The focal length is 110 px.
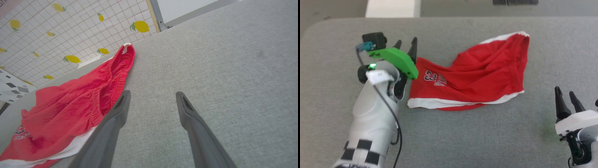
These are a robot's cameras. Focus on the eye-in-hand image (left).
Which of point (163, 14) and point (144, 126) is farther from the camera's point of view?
point (163, 14)

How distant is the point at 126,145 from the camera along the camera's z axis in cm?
15.3

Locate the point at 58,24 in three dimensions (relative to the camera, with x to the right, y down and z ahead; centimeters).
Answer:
(-55.9, -36.0, 68.6)

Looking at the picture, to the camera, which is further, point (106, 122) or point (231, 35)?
point (231, 35)

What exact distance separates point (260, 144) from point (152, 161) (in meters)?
0.112

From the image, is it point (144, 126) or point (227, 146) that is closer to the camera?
point (227, 146)

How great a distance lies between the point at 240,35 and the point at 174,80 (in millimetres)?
147

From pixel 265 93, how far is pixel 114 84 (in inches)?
8.57

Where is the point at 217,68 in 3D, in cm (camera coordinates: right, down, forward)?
(10.4, -2.2, 17.4)

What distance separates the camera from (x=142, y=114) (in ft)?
0.560

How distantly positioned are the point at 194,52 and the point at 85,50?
852mm

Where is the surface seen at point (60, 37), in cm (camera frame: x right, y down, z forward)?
(-59.2, -29.9, 74.7)

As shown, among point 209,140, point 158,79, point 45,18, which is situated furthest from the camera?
point 45,18

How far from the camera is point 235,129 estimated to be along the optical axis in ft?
0.403

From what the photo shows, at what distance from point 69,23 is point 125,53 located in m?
0.675

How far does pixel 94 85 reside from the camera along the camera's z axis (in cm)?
21.8

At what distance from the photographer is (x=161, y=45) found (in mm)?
264

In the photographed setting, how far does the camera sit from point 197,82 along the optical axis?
17.1cm

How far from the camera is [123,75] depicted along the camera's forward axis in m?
0.216

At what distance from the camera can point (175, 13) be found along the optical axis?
0.877m

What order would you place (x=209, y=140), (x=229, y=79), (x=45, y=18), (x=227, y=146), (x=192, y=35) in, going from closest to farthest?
1. (x=209, y=140)
2. (x=227, y=146)
3. (x=229, y=79)
4. (x=192, y=35)
5. (x=45, y=18)

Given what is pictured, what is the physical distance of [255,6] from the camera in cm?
24.0

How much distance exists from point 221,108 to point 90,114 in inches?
7.04
